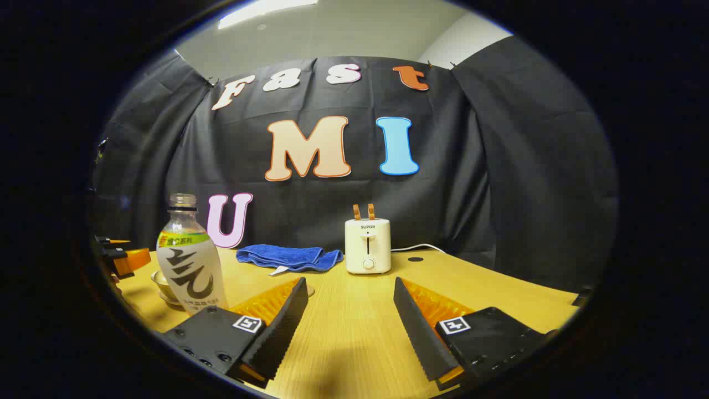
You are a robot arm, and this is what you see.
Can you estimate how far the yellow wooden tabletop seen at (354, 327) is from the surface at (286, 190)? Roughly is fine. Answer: Approx. 62 cm
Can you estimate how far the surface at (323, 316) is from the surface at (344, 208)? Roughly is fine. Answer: Approx. 47 cm
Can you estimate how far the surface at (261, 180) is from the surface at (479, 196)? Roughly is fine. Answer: Approx. 94 cm
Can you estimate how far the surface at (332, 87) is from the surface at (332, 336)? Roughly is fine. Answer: Approx. 99 cm
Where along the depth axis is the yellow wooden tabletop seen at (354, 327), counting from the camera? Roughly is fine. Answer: Approx. 20 cm
